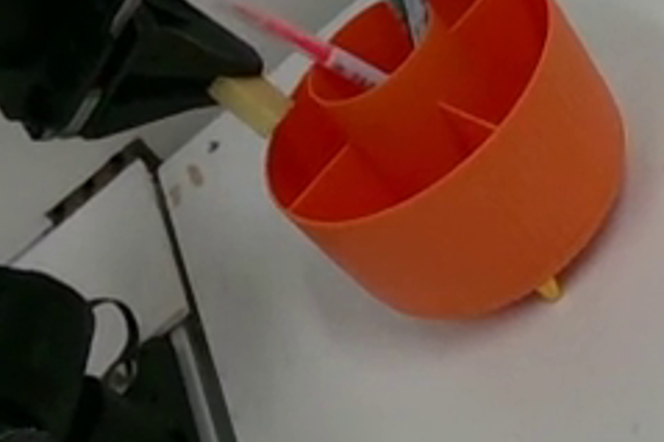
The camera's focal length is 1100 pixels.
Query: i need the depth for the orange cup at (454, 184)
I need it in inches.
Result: 16.4in
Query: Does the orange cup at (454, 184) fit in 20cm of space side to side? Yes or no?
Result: Yes
